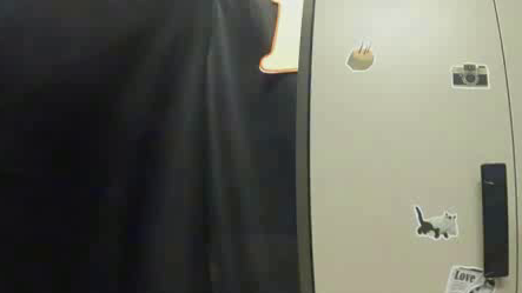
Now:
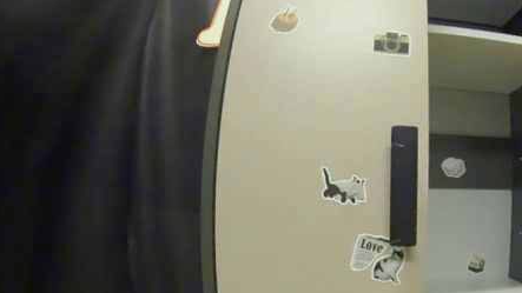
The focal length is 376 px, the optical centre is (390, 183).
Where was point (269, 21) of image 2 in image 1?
[344, 59]
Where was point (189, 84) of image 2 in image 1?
[257, 111]
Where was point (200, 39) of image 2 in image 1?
[263, 66]
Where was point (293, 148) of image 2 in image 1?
[385, 188]
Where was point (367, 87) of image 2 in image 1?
[450, 123]
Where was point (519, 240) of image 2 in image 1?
out of view
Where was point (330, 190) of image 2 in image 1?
[423, 226]
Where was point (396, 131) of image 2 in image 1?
[485, 168]
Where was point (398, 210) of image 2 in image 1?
[491, 243]
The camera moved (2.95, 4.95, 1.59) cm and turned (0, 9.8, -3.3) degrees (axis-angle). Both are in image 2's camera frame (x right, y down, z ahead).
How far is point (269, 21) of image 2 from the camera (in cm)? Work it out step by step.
Match in image 1: (344, 59)
Lens distortion: too large to triangulate
Depth by eye ~ 42.0 cm
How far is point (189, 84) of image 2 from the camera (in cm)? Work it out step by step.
Match in image 1: (257, 111)
Lens distortion: too large to triangulate
Depth by eye ~ 83.0 cm
